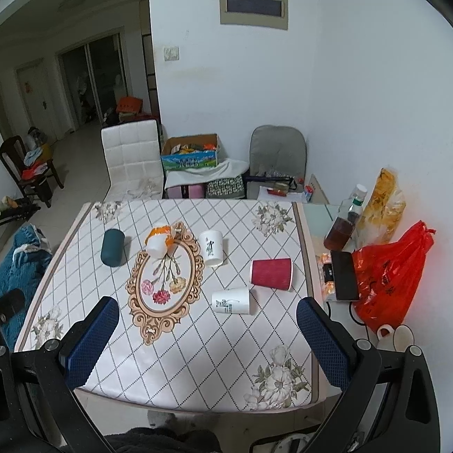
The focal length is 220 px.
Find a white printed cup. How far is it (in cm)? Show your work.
Location: (231, 301)
Opposite edges: (211, 302), (249, 300)
Span in pixels = sqrt((249 - 211)**2 + (302 - 300)**2) = 38 px
True span ~ 9.0 cm
Depth = focal length * true span / span in pixels = 220 * 9.0 / 38 = 52.1 cm
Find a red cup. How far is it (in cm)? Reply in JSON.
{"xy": [272, 274], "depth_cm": 52.9}
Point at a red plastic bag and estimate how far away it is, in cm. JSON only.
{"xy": [390, 275], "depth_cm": 39.8}
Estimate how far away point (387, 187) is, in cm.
45.6
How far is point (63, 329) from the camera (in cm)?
49.0
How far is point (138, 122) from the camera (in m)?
1.211
